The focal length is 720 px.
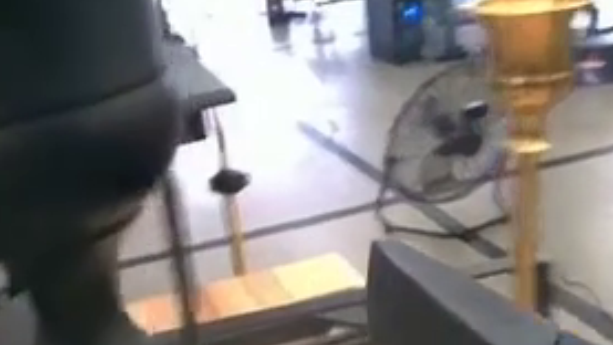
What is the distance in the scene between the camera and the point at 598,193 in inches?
112.57

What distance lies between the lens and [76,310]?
7.8 centimetres

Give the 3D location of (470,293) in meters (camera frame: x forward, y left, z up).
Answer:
(0.090, -0.019, -0.014)

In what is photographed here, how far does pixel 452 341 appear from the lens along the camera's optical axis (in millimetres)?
85

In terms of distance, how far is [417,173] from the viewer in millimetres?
2607

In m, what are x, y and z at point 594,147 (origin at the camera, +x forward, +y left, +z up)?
(3.199, -1.163, 0.110)

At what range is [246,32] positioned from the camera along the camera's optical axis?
5097 millimetres

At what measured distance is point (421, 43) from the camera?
182.80 inches

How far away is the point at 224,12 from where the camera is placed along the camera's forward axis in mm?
5029

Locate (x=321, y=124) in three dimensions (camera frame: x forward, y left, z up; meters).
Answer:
(3.795, -0.063, 0.249)

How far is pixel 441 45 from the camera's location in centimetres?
463.9

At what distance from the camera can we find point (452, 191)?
2.654 m
